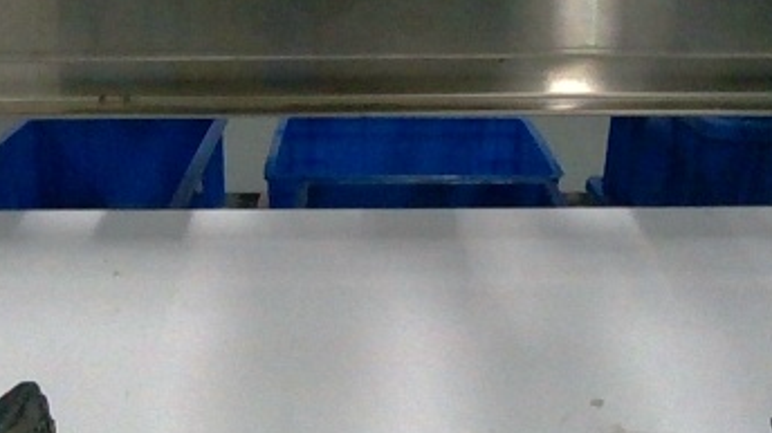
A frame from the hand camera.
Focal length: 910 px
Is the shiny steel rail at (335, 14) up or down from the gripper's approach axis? For pointing at the shiny steel rail at (335, 14), the required vertical shift in the gripper's frame is down.
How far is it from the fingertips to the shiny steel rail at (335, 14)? The fingertips are 15.2 in from the shiny steel rail at (335, 14).
